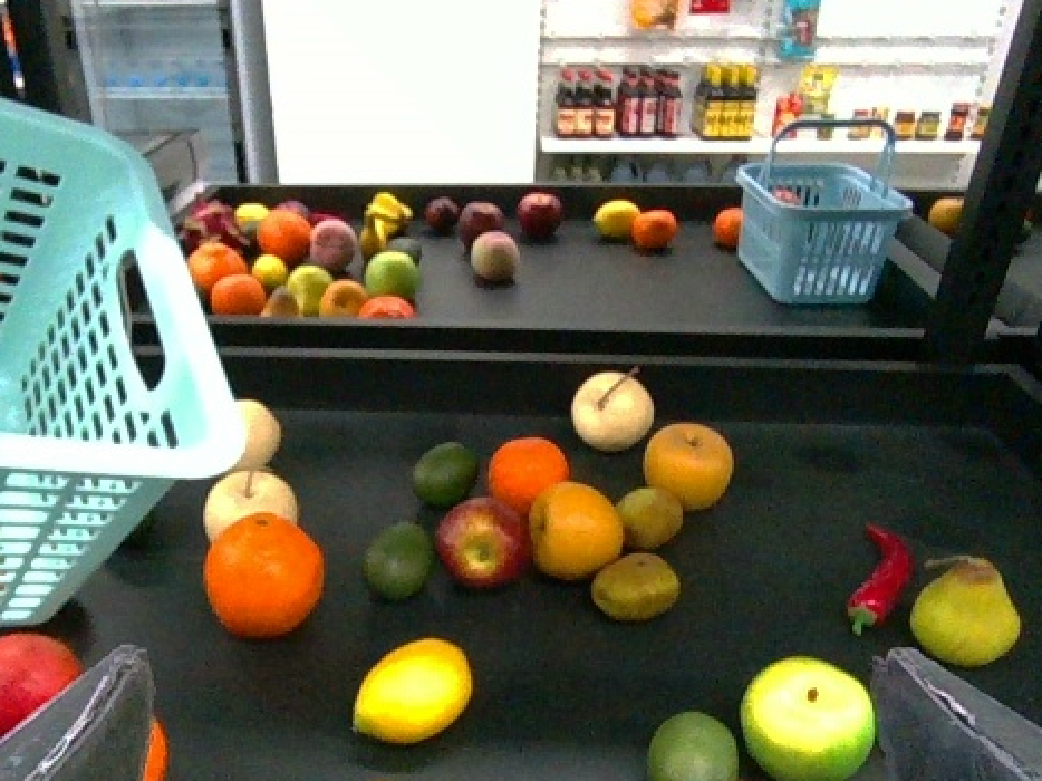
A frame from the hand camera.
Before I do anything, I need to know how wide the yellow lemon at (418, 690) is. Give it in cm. 9.0 centimetres
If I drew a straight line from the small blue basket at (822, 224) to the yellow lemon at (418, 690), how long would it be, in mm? 1057 millimetres
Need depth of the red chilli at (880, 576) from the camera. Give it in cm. 75.5 centimetres
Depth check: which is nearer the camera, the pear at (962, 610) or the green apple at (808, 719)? the green apple
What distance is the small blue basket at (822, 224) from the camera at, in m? 1.311 metres
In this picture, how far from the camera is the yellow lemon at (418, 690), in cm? 60.6 centimetres
